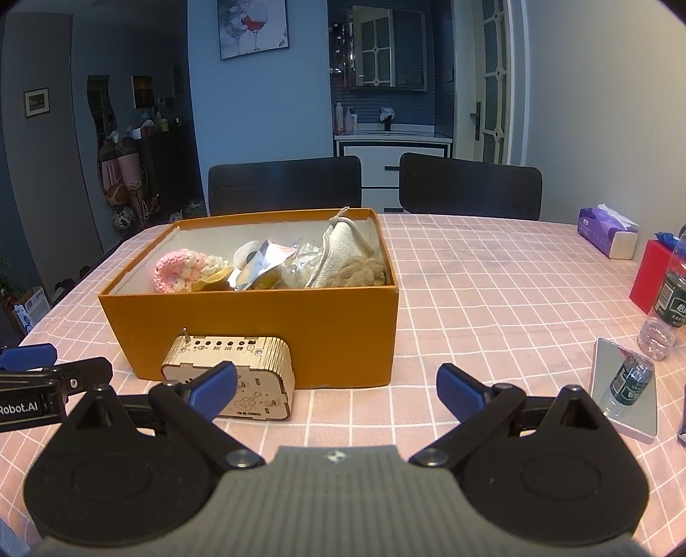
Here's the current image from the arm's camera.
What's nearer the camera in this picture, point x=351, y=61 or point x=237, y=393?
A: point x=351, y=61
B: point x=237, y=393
B
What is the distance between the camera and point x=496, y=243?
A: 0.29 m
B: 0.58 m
B
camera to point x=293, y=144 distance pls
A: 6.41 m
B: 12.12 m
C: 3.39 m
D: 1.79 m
D
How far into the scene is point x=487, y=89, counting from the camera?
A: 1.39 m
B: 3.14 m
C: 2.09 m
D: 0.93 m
A
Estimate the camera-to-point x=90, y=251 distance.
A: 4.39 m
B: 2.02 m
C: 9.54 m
B
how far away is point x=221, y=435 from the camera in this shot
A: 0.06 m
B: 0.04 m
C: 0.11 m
A
